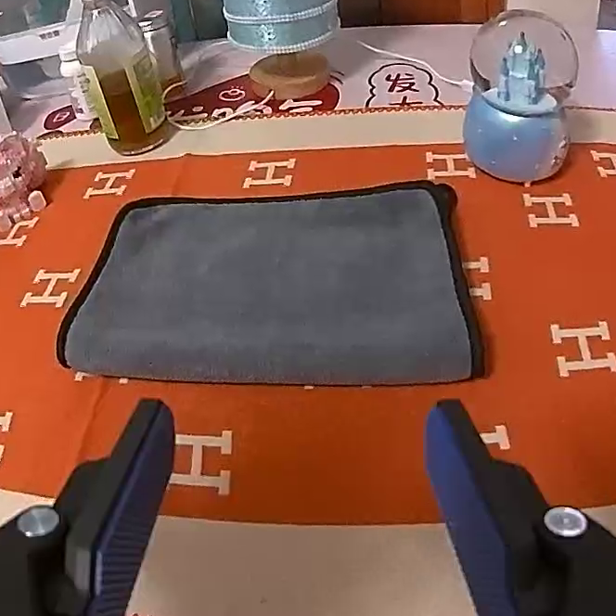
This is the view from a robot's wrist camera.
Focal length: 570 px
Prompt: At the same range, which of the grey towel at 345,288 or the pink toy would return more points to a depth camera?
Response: the grey towel

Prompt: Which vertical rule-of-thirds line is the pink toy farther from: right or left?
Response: right

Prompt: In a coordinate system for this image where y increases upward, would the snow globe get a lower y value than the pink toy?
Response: no

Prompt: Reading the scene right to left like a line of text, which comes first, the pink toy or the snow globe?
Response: the snow globe

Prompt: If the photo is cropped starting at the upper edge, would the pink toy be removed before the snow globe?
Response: no

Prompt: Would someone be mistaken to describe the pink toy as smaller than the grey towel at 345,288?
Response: no

